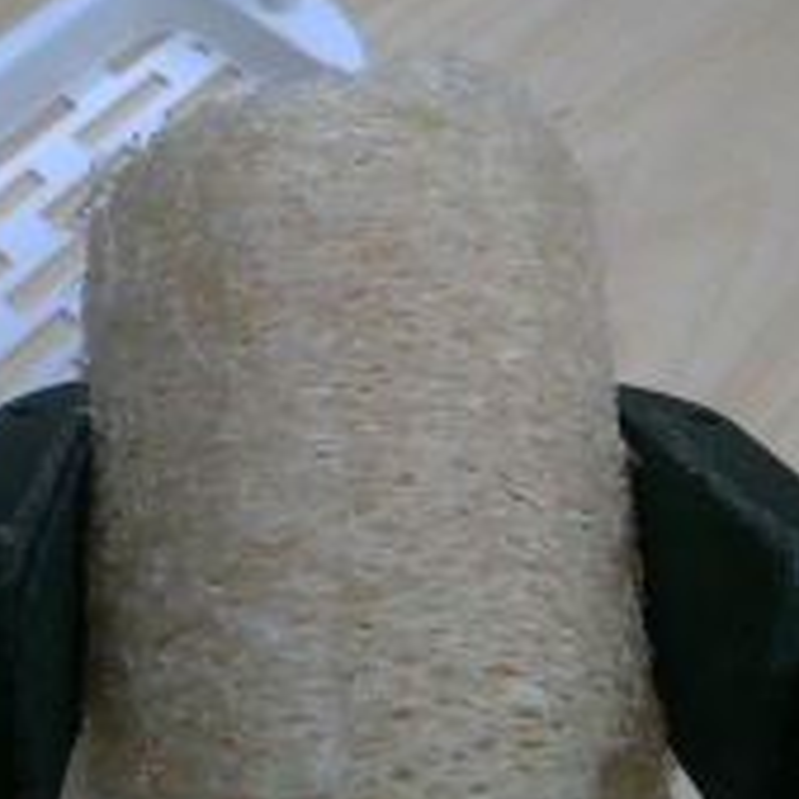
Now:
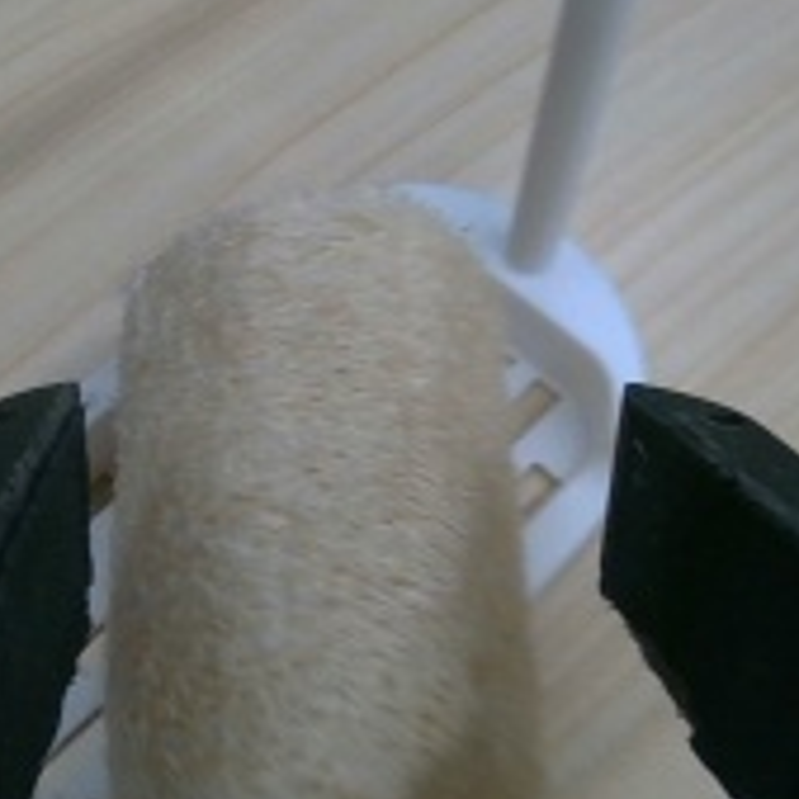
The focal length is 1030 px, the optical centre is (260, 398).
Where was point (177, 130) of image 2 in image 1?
out of view
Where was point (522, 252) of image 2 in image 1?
out of view
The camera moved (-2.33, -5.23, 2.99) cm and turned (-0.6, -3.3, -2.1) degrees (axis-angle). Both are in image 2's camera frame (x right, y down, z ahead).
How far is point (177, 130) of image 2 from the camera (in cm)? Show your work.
In image 1: out of view, so can't triangulate
Estimated depth ≈ 18.9 cm
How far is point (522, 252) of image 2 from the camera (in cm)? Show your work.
In image 1: out of view, so can't triangulate
Estimated depth ≈ 14.9 cm
